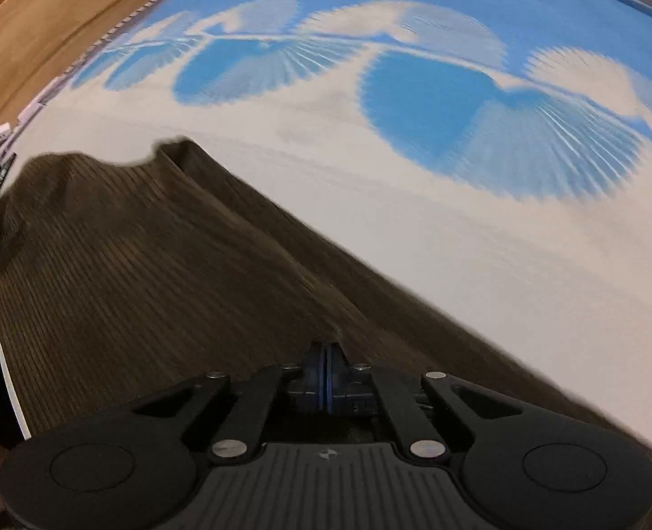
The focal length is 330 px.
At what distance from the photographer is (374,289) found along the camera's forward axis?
0.169 meters

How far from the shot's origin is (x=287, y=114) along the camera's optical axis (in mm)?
277

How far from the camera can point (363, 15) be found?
35.3 cm

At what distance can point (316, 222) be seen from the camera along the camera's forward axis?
0.216 meters

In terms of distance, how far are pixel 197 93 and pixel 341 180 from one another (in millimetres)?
247

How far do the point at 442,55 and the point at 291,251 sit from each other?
0.261 metres

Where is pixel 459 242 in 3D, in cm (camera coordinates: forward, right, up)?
(18.7, 7.8, 1.3)

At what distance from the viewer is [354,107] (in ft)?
0.859

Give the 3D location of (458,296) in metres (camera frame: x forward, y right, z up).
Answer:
(0.173, 0.072, -0.017)

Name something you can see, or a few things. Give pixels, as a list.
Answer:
- pants [130, 249]

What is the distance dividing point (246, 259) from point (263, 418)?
12.1 cm

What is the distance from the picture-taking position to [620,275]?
15.0cm

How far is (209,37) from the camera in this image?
1.415 feet

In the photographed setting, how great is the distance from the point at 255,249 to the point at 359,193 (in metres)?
0.080

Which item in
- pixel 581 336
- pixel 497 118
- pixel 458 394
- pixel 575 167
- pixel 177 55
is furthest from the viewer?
pixel 177 55

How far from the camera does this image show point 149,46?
51.8cm

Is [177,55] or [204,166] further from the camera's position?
[177,55]

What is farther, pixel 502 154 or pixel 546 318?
pixel 502 154
